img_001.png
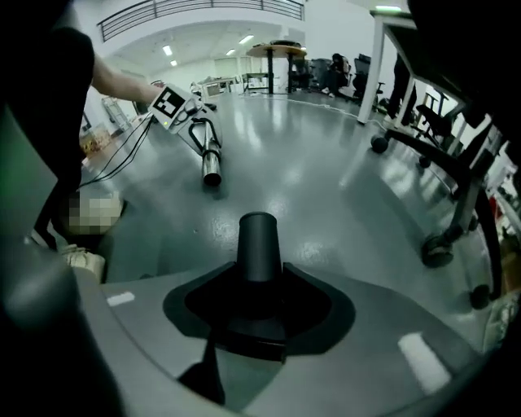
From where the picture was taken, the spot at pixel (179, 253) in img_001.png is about 7.1 inches away.
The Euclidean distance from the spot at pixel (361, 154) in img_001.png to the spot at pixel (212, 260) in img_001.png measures 20.7 inches.
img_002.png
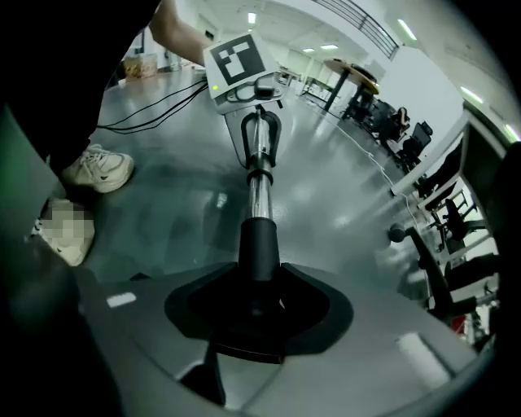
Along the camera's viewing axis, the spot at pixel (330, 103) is 55.7 inches out.
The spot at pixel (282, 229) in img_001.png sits 8.0 inches from the camera.
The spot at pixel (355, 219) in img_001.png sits 7.8 inches from the camera.
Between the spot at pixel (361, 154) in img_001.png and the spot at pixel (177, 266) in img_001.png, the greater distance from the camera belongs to the spot at pixel (361, 154) in img_001.png.
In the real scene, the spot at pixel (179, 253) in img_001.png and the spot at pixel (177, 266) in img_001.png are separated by 0.9 inches, point to point.
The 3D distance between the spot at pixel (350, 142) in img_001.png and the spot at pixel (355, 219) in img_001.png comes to 15.1 inches.
